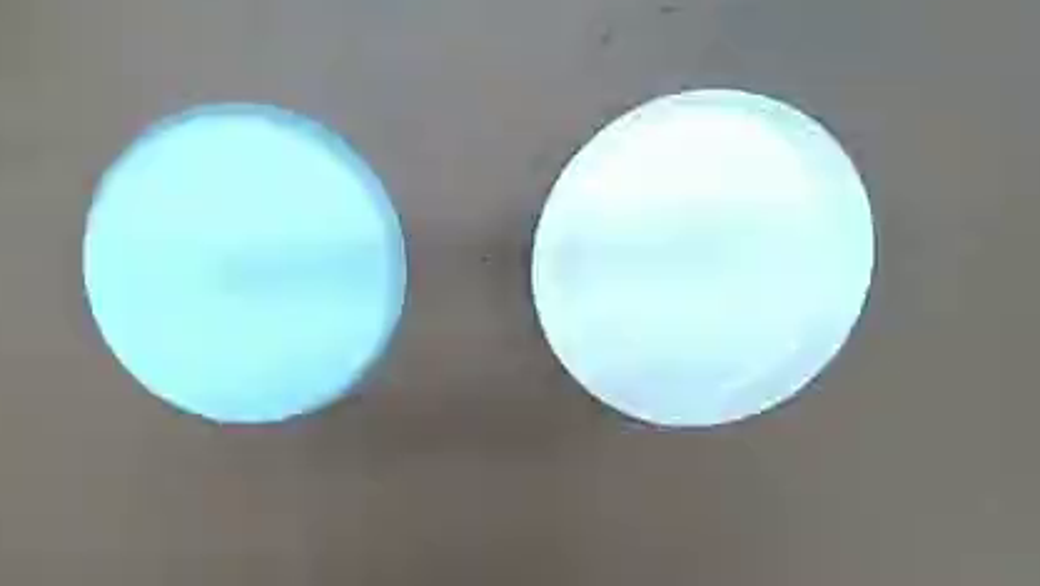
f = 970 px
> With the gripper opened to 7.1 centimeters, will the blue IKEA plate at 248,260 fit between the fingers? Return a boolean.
False
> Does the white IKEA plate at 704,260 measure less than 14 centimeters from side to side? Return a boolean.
False
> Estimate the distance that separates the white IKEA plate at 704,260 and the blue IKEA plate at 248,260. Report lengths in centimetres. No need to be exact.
Somewhere around 25 centimeters.
